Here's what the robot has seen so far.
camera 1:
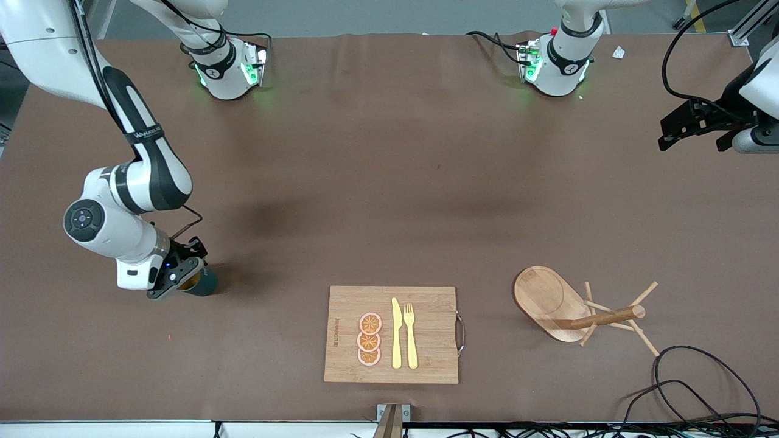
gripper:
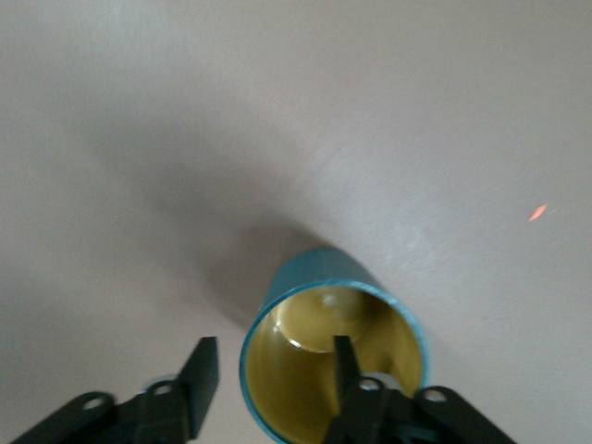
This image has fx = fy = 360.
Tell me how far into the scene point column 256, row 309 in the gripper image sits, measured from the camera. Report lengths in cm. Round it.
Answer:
24 centimetres
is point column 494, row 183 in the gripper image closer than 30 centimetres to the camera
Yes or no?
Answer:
yes
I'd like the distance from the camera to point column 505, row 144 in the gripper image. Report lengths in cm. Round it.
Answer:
23 centimetres
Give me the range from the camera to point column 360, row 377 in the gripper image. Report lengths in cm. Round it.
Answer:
12 centimetres
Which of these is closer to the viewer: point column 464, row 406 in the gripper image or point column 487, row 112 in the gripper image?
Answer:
point column 464, row 406 in the gripper image
